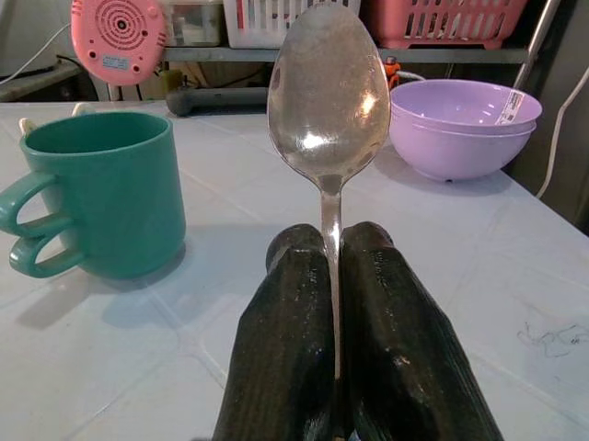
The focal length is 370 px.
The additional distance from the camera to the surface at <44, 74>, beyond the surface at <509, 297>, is 57.6 cm.
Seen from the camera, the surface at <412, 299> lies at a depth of 6.4 cm.
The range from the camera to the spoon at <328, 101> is 12.0 cm.
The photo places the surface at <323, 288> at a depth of 6.8 cm.
